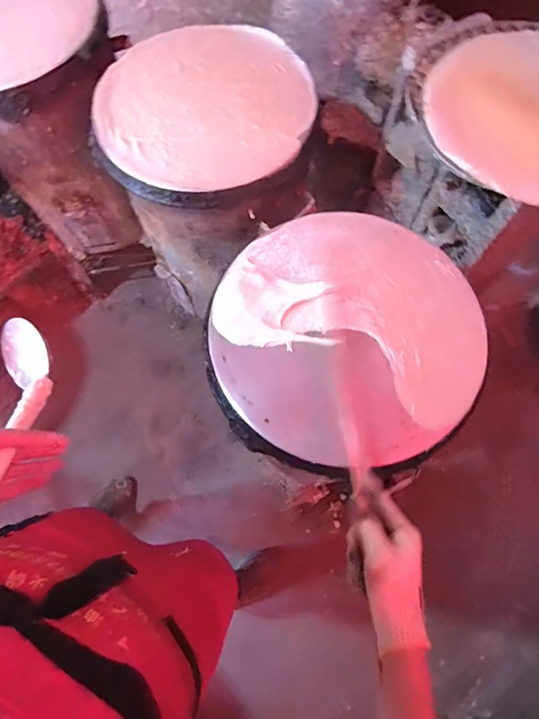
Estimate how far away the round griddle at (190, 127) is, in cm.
73.1
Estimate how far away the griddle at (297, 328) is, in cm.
58.0
